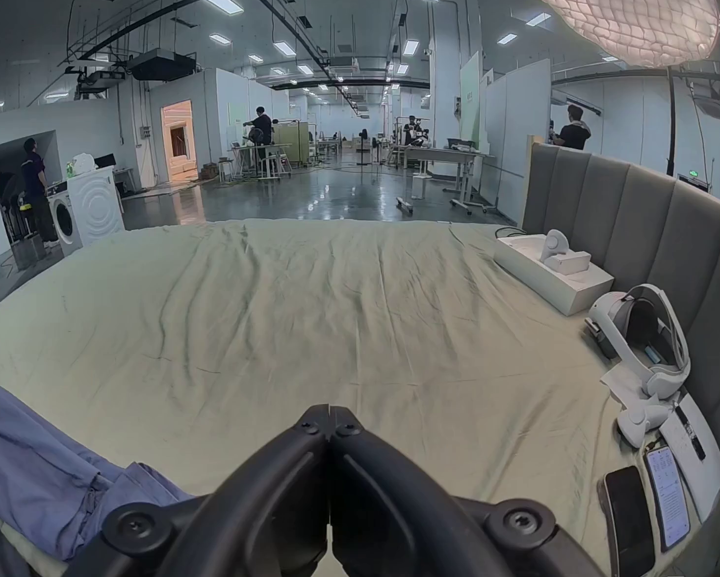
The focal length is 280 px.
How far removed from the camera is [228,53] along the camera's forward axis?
5050 mm

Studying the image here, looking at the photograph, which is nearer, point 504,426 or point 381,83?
point 504,426

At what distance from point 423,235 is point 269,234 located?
19.66 inches

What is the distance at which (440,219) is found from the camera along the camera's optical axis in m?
2.899

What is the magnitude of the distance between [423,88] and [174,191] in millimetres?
6271

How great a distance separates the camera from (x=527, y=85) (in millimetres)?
2064

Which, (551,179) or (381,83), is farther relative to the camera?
(381,83)

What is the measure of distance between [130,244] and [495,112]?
4110mm

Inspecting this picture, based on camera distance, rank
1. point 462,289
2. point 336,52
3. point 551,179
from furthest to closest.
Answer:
point 336,52, point 551,179, point 462,289

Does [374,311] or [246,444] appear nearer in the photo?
[246,444]

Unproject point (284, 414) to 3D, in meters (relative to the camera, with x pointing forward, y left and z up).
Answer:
(0.308, 0.089, -0.153)

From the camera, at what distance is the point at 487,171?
3560 millimetres

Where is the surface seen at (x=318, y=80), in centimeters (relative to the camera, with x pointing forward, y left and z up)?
(580.6, 89.6, 529.0)

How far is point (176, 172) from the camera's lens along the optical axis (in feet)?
19.769

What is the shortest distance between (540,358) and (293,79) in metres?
8.065

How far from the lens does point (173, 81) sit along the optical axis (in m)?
4.818

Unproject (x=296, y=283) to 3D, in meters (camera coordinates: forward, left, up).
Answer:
(0.585, 0.135, 0.011)

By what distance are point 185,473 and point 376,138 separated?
685.9cm

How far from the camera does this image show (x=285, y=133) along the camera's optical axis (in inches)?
229.63

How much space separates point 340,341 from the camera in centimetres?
43.3

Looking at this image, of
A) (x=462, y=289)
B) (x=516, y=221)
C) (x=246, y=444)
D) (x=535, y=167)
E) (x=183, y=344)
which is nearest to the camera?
(x=246, y=444)

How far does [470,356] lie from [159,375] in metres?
0.475

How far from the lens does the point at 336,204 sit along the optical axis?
3395 mm
